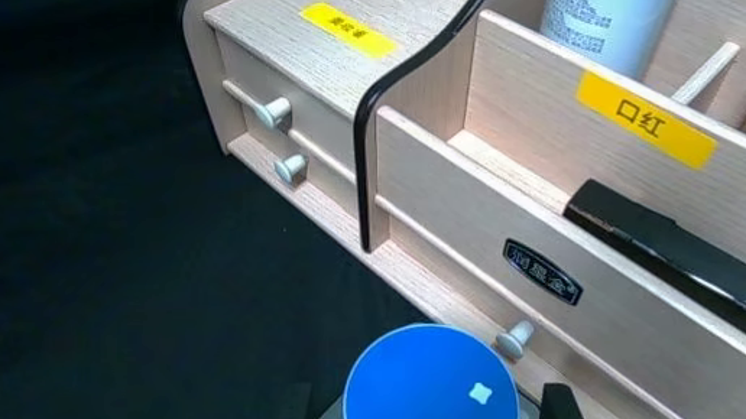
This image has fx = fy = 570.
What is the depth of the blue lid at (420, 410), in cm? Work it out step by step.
Actual size ≈ 5.2 cm
Endpoints: (344, 410), (516, 410)
Size in the image = 516 - 344 = 172 px
Depth = focal length · actual size / size in the image = 570 · 5.2 / 172 = 17.2 cm
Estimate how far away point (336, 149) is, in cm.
24.3
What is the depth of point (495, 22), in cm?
21.5
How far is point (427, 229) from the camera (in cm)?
22.6
